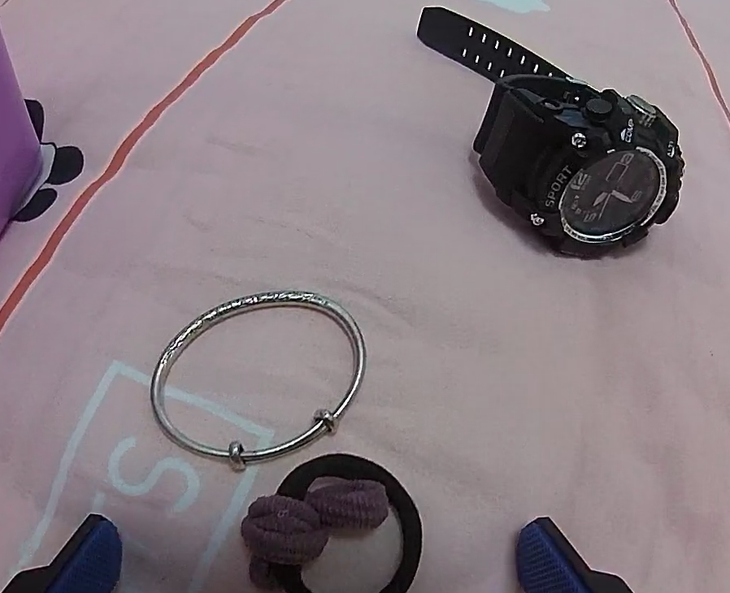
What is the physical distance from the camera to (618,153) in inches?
4.78

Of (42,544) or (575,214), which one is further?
(575,214)

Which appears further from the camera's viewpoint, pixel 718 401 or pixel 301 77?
pixel 301 77

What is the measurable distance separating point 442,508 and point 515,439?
2.6 cm

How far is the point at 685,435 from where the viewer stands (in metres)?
0.12

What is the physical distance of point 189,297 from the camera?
0.13m

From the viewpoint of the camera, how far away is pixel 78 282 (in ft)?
0.43

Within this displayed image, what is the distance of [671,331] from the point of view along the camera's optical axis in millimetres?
137

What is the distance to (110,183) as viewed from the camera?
0.15 m

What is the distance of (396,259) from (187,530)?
0.09m

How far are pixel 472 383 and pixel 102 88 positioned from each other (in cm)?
19.1

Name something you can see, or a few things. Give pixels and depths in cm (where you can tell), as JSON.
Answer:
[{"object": "thin silver bangle", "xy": [258, 377]}, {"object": "black sport watch", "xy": [579, 162], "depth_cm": 12.4}, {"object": "purple knot", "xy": [286, 530], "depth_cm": 9.2}]

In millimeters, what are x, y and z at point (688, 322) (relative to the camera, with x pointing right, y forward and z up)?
(107, 139, -4)

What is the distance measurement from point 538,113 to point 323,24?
133 mm

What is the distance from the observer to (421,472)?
0.11 metres

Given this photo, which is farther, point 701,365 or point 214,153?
point 214,153

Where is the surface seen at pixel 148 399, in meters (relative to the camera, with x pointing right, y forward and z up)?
(-0.054, 0.114, -0.024)

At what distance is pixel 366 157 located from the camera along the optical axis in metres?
0.16
